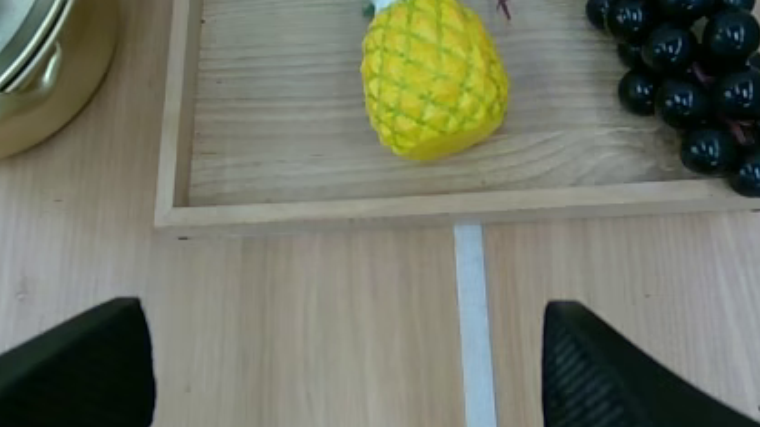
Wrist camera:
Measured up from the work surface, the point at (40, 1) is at 2.9 inches.
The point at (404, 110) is 2.4 inches above the work surface.
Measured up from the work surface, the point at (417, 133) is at 2.2 inches.
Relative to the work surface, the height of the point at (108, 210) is 0.0 inches.
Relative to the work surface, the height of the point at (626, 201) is 0.9 inches.
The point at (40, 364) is 8.8 inches above the work surface.
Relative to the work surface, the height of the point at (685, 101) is 1.8 inches.
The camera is 12.1 inches above the work surface.
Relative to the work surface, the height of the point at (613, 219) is 0.0 inches.
